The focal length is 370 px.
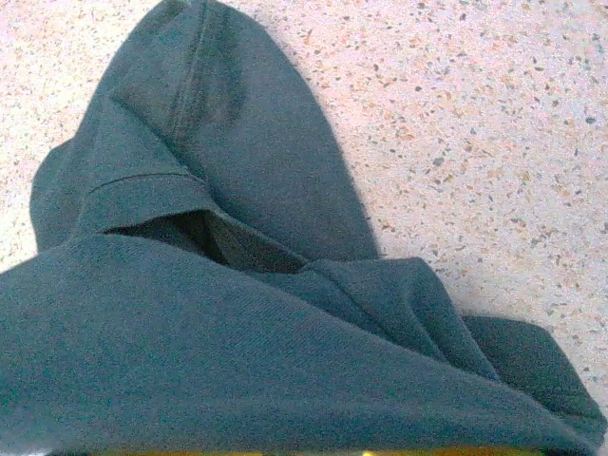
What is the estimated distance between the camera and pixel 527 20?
170mm

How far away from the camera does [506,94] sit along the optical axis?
169 millimetres

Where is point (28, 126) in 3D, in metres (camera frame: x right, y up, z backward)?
(-0.211, 0.080, -0.281)

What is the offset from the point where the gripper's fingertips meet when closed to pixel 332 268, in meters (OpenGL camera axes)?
(0.009, 0.020, -0.054)

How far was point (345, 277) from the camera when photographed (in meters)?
0.14

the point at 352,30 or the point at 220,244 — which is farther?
the point at 352,30

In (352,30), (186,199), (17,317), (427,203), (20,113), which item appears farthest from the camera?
(20,113)

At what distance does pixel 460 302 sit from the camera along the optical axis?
0.537 feet

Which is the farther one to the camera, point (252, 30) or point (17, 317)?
point (252, 30)

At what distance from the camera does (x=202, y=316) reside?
3.81 inches

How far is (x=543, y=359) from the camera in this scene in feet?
0.44

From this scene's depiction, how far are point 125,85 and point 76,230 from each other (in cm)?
7.6

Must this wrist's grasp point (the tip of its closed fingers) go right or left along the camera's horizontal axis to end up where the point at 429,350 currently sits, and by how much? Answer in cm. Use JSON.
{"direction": "right", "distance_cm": 3.7}

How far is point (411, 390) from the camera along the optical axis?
2.76 inches

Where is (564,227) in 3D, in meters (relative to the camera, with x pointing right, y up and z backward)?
(0.108, 0.002, -0.154)

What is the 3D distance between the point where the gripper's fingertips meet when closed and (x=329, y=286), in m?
0.05

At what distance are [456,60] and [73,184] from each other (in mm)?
194

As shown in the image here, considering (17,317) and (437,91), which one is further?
(437,91)

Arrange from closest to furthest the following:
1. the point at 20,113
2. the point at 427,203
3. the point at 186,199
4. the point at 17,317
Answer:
the point at 17,317, the point at 186,199, the point at 427,203, the point at 20,113

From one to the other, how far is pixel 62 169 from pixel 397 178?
166 millimetres

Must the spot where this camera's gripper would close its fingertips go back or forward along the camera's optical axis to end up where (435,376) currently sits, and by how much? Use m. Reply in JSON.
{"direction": "back", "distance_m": 0.019}

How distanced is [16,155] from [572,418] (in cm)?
36.9

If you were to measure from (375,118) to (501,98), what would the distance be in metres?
0.06

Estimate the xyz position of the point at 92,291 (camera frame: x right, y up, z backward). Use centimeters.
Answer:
(-5.9, -1.6, -10.3)

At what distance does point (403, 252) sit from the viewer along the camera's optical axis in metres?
0.17

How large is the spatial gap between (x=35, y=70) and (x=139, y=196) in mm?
225

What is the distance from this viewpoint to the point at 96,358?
91 millimetres
